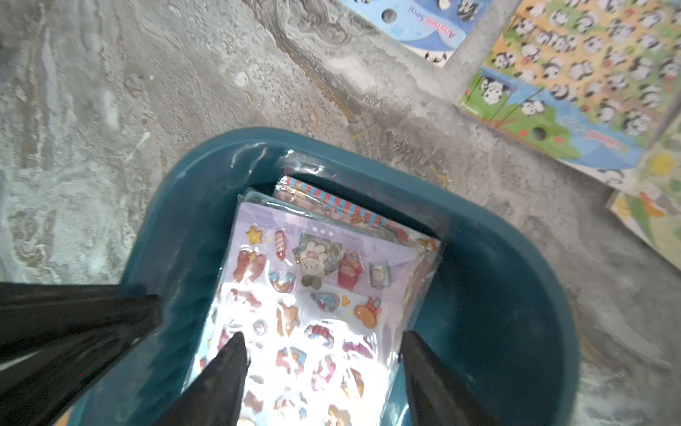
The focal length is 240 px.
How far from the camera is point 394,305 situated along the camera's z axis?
123 mm

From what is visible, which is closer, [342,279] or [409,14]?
[342,279]

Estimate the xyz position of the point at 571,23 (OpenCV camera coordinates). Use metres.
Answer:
(0.144, -0.103, 0.140)

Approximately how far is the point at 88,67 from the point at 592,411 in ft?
1.34

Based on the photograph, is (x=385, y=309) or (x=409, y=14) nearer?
(x=385, y=309)

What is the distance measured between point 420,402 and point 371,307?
0.150 feet

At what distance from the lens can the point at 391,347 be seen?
0.12 m

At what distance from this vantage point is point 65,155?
195 millimetres

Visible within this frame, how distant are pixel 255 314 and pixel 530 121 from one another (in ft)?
0.62

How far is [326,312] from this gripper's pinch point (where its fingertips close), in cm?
2.9

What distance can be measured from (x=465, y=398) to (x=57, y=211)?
11.47 inches

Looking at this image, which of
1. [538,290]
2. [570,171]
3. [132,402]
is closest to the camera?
[538,290]

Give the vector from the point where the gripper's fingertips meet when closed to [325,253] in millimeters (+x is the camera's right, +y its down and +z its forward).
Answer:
(-2, -30, 28)

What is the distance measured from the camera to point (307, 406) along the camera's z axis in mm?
127

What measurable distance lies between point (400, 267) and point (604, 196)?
12.4 centimetres

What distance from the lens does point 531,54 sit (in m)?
0.14

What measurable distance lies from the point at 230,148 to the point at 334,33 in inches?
4.79

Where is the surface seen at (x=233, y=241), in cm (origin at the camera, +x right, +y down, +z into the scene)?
(-5.0, 1.5, 12.7)

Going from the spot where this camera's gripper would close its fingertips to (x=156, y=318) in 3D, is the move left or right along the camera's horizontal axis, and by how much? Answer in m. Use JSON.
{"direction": "left", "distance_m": 0.077}

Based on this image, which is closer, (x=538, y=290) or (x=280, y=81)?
(x=538, y=290)

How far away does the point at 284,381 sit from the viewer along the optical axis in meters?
0.13

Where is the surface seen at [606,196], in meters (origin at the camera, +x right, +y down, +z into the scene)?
(0.157, -0.007, 0.134)

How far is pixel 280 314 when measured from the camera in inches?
4.97

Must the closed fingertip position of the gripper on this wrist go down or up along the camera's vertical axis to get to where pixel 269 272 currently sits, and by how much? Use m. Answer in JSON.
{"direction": "up", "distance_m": 0.020}

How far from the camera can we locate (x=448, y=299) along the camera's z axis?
14.3 centimetres

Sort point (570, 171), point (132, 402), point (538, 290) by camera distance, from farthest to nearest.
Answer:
point (570, 171), point (132, 402), point (538, 290)

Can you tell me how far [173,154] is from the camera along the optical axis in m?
0.18
